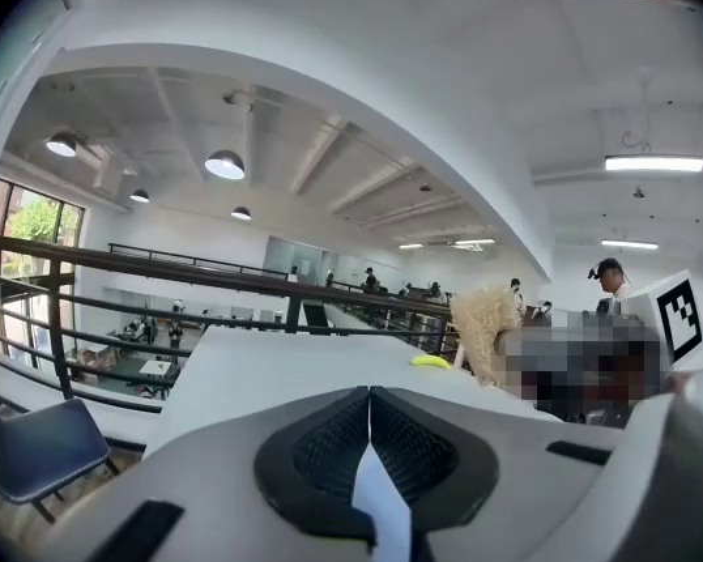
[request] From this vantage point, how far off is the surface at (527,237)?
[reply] 251.4 centimetres
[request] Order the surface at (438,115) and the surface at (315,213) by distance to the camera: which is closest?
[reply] The surface at (438,115)
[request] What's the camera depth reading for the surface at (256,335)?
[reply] 78.1 centimetres
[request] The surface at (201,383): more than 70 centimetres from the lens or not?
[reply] No
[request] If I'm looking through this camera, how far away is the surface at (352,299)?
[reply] 115.6 centimetres
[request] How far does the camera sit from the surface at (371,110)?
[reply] 109.1 centimetres
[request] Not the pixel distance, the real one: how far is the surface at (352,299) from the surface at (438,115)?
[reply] 178.6 centimetres
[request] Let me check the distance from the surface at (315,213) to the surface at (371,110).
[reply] 536.5 centimetres
